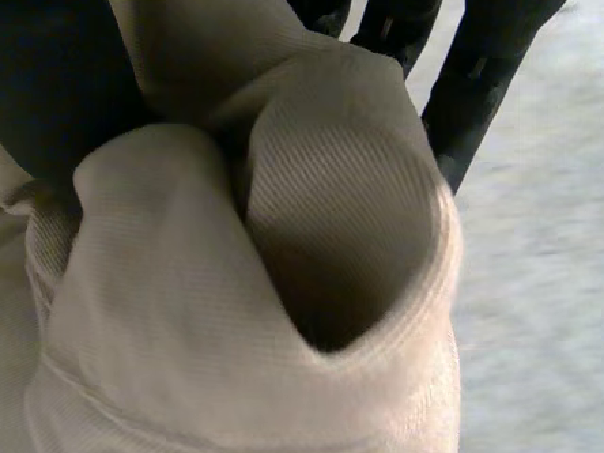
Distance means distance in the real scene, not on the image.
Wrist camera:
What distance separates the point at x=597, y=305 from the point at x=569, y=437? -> Around 0.128 meters.
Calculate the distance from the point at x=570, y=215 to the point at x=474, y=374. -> Just about 0.183 meters.
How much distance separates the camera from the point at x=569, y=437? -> The depth is 0.526 meters.
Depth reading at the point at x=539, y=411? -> It's roughly 0.531 meters from the lens.
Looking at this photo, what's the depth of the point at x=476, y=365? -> Depth: 0.540 meters.
